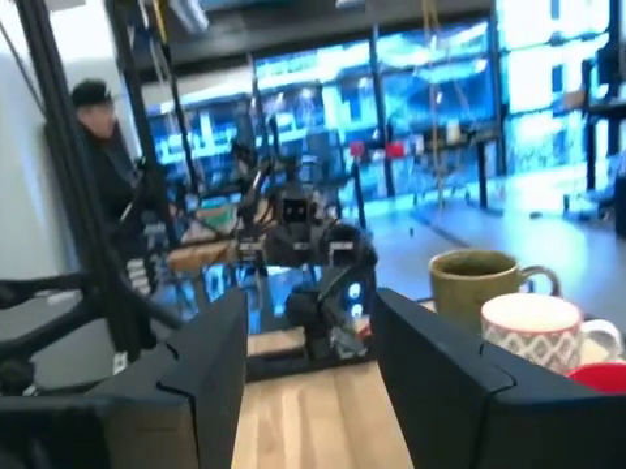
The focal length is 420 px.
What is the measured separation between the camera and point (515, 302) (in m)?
0.432

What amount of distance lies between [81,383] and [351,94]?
3.801m

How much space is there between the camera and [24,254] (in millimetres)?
2973

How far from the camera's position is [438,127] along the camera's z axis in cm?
403.5

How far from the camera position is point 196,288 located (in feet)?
5.431

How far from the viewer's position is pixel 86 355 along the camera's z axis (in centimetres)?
84.8

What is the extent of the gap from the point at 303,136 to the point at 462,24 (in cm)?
177.6

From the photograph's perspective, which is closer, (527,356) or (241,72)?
(527,356)

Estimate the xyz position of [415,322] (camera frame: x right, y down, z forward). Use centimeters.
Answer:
(2.0, 1.8, 8.6)

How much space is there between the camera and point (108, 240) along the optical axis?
0.715 metres

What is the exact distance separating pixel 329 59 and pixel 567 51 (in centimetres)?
212.9

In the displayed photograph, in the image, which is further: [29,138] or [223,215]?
[29,138]

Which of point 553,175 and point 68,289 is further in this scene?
point 553,175

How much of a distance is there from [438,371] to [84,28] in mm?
3623

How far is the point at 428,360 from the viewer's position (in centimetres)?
7.9

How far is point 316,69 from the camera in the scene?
4.074 metres

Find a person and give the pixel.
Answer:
(106,145)

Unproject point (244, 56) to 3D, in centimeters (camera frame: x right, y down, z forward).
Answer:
(-66.2, -170.8, 402.1)
